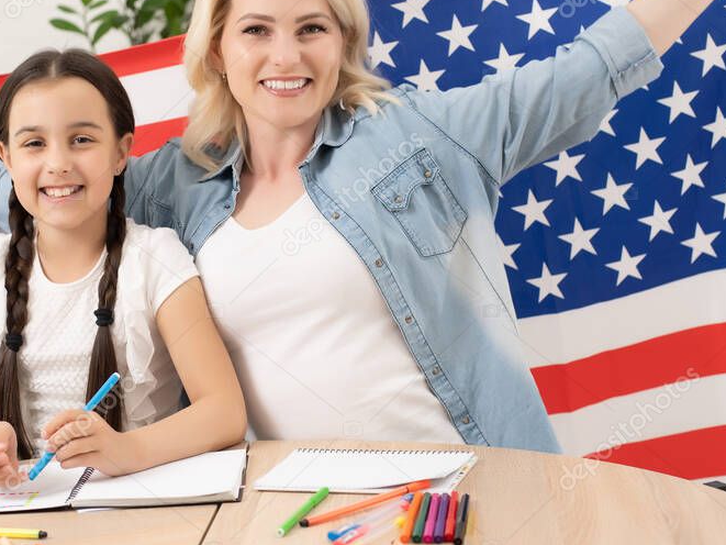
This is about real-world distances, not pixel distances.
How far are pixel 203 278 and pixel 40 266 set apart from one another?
10.1 inches

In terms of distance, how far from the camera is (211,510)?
1074mm

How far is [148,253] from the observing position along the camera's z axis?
1510 millimetres

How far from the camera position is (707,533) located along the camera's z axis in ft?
3.24

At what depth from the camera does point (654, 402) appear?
195 centimetres

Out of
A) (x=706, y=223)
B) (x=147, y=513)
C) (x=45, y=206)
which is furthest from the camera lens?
(x=706, y=223)

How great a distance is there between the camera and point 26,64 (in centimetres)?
149

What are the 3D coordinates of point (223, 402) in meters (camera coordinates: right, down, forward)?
(-0.19, 0.18, 1.36)

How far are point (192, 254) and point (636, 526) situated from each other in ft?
2.87

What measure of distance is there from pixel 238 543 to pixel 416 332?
0.66 metres

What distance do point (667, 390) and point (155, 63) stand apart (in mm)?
1198

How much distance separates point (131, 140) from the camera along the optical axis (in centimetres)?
159

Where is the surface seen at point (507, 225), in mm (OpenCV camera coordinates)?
(287, -93, 1992)

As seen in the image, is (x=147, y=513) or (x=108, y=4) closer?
(x=147, y=513)

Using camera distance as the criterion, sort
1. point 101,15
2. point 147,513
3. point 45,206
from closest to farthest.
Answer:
point 147,513, point 45,206, point 101,15

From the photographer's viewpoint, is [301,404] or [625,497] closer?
[625,497]

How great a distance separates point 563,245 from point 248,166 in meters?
0.66

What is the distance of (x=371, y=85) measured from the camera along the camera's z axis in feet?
5.72

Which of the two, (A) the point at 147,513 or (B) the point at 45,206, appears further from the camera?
(B) the point at 45,206

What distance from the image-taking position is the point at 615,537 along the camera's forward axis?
38.6 inches

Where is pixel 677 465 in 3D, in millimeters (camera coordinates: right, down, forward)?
(603, 371, 1965)

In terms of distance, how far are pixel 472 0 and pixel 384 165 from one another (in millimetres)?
508

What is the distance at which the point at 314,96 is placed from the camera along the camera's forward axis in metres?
1.62
